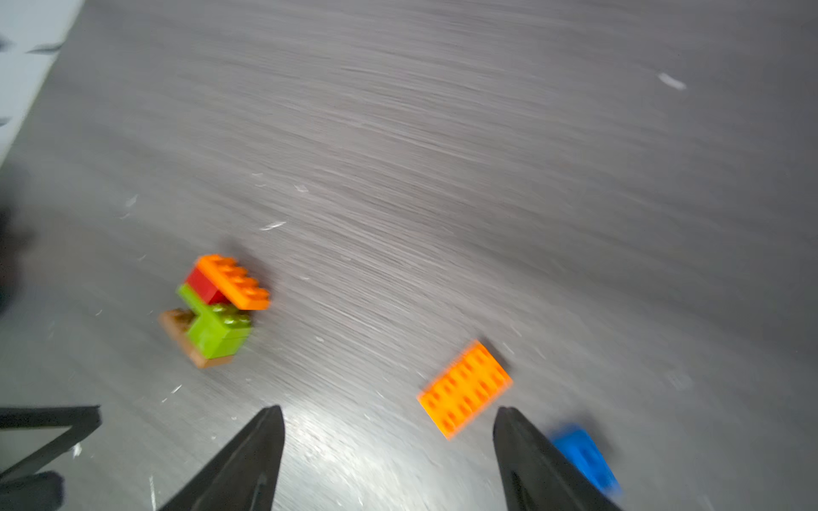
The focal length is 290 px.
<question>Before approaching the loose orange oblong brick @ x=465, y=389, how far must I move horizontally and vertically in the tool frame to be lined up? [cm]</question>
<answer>right by 4.9 centimeters; down by 8.9 centimeters</answer>
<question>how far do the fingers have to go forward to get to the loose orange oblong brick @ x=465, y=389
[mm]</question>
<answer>about 87 millimeters</answer>
